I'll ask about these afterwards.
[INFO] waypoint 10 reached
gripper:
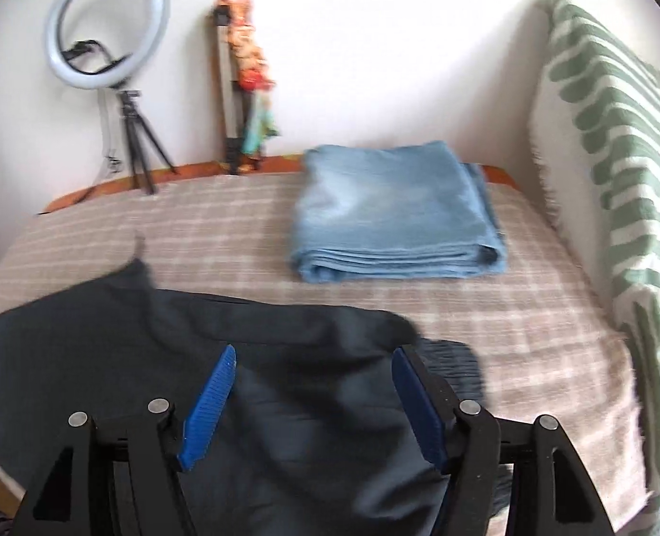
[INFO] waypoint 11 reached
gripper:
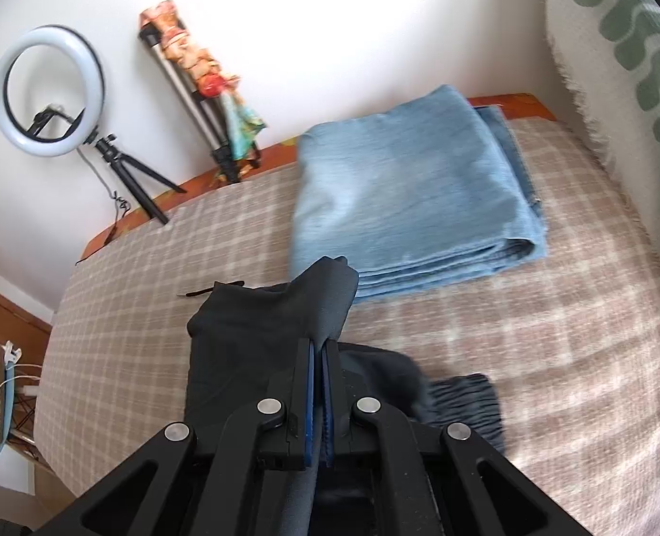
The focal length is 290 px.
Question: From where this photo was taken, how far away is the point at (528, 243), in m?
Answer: 0.201

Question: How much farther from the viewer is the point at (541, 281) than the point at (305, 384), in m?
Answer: 0.126

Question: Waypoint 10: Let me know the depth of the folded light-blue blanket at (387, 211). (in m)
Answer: 0.346

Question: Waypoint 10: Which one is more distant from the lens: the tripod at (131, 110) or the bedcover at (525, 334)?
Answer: tripod

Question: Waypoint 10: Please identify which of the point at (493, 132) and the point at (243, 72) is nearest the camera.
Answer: point at (243, 72)

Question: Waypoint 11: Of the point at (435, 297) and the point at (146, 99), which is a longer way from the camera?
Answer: point at (146, 99)

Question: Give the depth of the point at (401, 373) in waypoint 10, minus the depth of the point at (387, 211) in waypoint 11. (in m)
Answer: -0.181

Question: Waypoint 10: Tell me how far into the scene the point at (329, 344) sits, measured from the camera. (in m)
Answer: 0.218

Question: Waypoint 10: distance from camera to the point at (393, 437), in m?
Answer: 0.171

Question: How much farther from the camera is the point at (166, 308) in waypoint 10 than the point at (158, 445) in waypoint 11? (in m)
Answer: 0.191

